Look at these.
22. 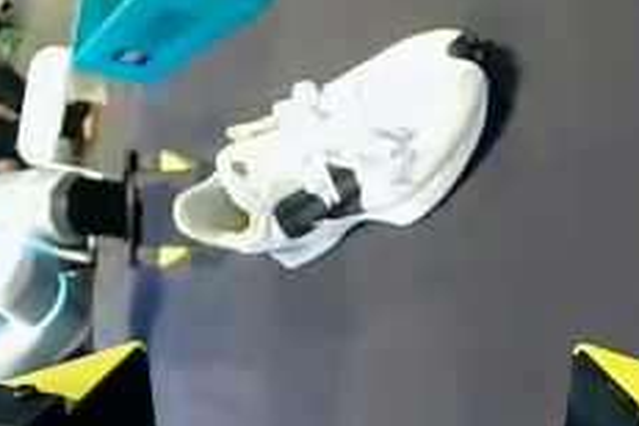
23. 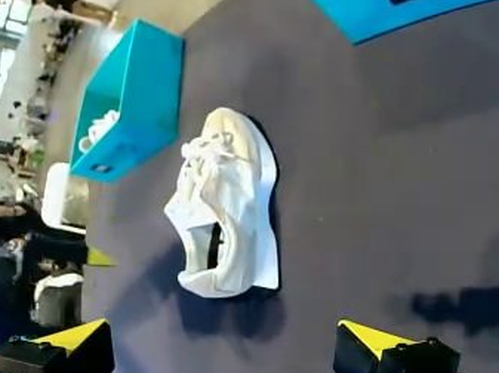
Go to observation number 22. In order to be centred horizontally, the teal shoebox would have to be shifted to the right.
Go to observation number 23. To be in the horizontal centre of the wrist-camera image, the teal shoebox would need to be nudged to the right.
